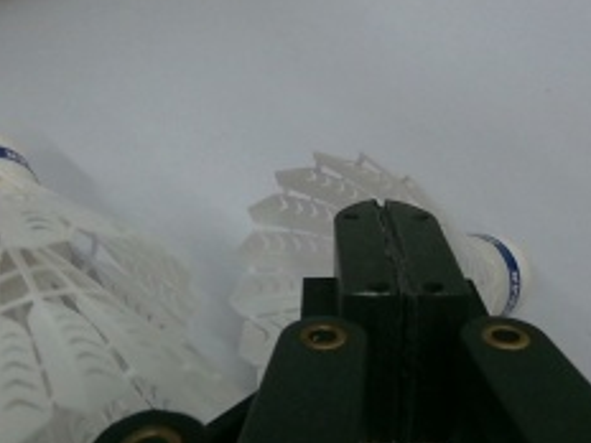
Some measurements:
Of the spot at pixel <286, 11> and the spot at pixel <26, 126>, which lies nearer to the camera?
The spot at pixel <26, 126> is the nearer one.
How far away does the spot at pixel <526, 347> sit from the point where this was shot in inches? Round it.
It's 3 inches away.
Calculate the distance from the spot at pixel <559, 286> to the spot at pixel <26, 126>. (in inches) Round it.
That's roughly 7 inches.
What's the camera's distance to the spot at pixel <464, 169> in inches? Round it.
That's 7 inches.
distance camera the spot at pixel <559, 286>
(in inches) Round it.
Its depth is about 7 inches.
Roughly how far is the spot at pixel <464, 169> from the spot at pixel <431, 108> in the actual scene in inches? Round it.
Best guess: 1 inch.
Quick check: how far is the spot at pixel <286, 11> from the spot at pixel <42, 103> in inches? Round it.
roughly 4 inches
